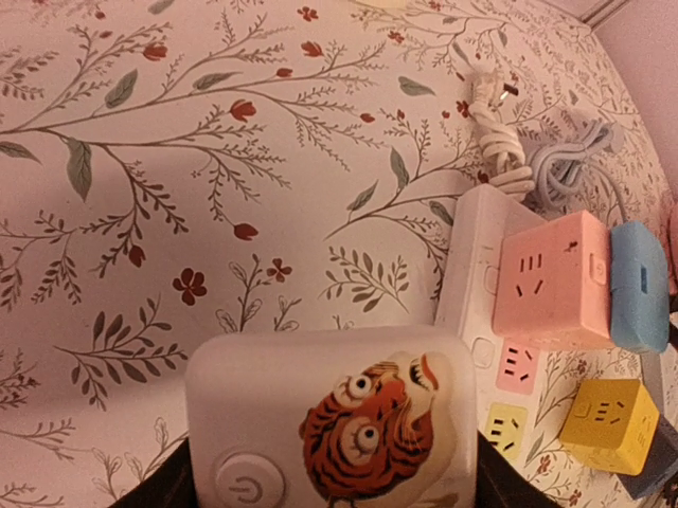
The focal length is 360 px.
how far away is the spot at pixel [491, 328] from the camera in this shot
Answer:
I'd say 7.2 inches.
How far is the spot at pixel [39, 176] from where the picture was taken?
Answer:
5.8 inches from the camera.
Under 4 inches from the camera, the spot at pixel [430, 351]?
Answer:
yes
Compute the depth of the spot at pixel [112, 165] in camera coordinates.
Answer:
Around 6.4 inches.
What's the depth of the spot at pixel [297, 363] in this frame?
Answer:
It's 2.4 inches away.
